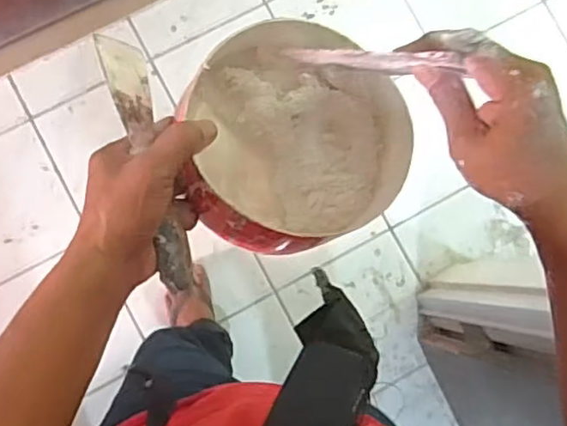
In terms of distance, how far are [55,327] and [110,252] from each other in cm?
5.6

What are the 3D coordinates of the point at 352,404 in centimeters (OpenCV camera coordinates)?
(3.1, 8.7, 28.8)

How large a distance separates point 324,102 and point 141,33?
98.6 centimetres

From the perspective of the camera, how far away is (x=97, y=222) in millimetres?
401

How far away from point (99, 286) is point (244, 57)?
22.4 centimetres

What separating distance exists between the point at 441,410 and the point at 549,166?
1079 mm

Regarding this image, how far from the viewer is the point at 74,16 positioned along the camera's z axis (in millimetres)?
1346

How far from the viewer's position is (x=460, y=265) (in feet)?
4.662

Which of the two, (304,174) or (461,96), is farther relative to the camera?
(304,174)

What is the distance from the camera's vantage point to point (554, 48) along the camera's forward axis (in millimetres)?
1452

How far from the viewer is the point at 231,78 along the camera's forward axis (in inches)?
19.81

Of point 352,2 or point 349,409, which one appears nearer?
point 349,409

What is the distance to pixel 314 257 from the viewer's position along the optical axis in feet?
4.516

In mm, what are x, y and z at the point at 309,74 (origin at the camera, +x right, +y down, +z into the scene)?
(21, -111, 509)

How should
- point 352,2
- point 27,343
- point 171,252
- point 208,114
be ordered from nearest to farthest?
1. point 27,343
2. point 171,252
3. point 208,114
4. point 352,2

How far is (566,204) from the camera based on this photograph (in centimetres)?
39.4

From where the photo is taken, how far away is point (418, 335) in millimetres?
1366

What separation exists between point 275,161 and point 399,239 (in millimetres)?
942

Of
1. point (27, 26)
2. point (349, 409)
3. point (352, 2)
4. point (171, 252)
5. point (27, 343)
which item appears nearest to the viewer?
point (349, 409)

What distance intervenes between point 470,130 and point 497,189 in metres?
0.040

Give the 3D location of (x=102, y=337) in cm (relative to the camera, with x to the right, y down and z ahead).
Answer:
(-12.1, 8.3, 41.8)

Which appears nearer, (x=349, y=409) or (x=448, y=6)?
(x=349, y=409)

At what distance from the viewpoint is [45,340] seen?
1.246ft
